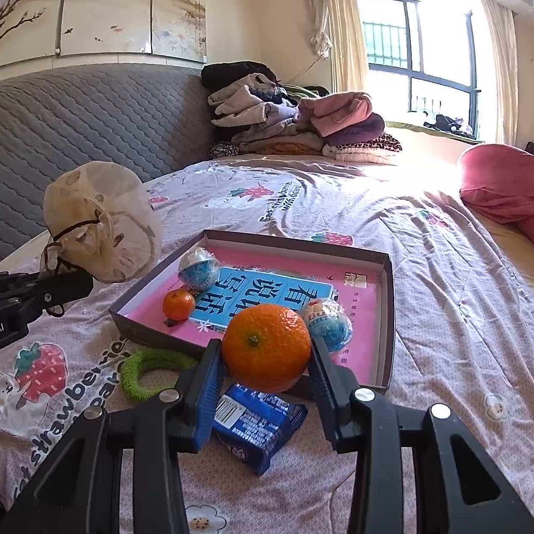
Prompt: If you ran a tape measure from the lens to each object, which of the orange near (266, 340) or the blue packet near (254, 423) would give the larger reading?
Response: The blue packet.

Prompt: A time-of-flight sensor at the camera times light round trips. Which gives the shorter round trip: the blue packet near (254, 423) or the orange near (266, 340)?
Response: The orange.

